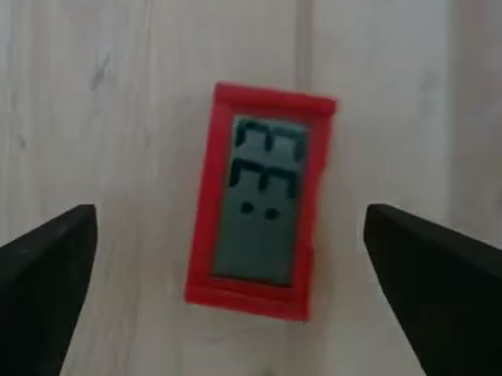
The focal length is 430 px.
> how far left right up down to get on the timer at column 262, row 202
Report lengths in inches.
Right 0.4 in, then up 0.0 in
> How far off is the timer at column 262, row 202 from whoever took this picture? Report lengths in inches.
~4.6 in
